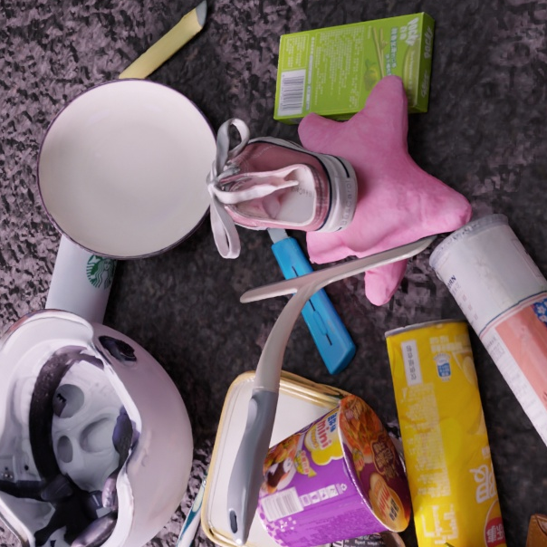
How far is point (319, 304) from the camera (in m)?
0.775
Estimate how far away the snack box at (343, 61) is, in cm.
76.8
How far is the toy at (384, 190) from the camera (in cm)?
72.8
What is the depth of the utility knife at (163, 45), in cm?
92.1
